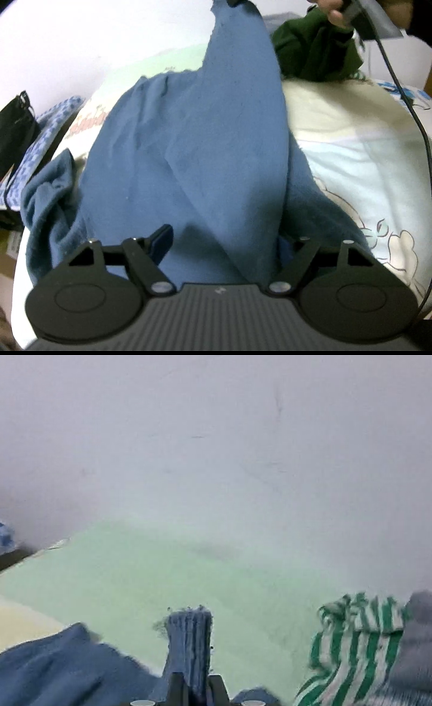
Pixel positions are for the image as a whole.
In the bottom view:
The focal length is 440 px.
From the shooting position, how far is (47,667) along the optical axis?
0.377 m

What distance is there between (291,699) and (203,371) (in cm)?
39.1

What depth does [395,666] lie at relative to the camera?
34.4 centimetres

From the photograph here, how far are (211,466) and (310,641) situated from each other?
9.99 inches

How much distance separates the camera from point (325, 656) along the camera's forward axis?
390 millimetres

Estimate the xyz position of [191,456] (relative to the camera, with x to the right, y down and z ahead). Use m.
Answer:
(-0.032, -0.099, 0.584)

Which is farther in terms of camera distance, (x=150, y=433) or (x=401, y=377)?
(x=150, y=433)

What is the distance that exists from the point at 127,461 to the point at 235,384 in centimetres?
20.5

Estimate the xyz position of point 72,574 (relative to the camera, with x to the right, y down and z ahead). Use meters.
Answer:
(-0.185, 0.054, 0.554)

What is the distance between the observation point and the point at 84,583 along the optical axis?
1.763ft

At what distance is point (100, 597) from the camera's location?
515 mm

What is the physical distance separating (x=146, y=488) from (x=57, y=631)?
261mm

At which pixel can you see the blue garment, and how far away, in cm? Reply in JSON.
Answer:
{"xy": [191, 646], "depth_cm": 14.4}

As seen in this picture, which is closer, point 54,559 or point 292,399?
point 292,399

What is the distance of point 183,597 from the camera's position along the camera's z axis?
1.733ft

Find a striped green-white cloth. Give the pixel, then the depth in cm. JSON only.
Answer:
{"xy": [350, 652], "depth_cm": 38.9}

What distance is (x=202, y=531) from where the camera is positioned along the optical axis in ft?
2.025

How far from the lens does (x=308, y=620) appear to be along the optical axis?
0.500m

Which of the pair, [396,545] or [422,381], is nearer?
[422,381]
